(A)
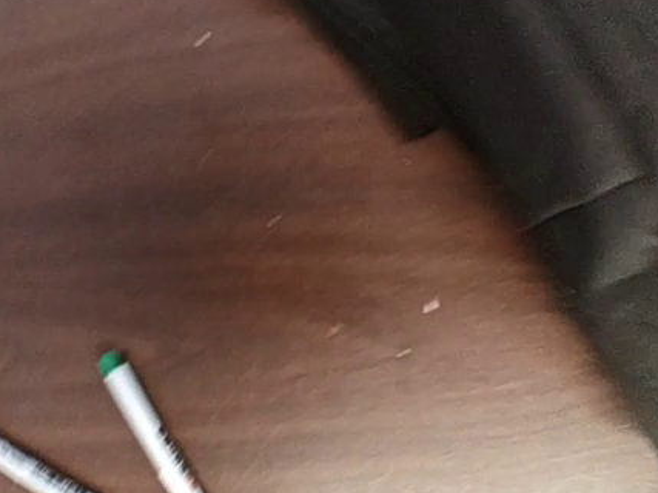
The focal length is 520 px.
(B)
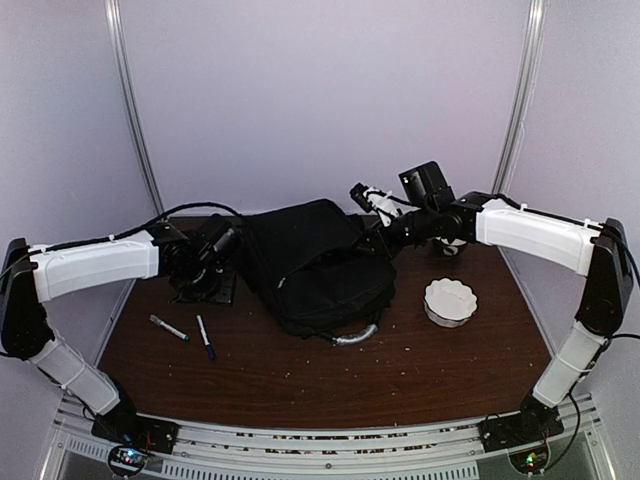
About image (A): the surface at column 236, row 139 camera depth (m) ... 0.21
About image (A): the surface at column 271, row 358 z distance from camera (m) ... 0.20
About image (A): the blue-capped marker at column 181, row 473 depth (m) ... 0.19
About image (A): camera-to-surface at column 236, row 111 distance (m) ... 0.21
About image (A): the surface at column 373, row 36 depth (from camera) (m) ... 0.20
